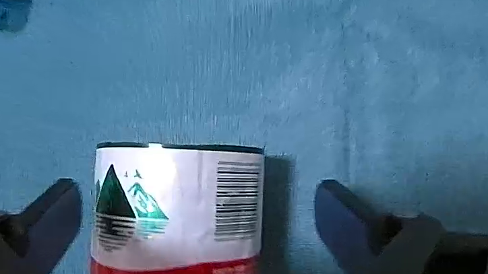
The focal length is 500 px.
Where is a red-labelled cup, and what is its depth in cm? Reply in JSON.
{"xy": [178, 233], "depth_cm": 13.7}
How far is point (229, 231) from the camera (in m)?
0.141
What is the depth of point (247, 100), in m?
0.202
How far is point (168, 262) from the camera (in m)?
0.136
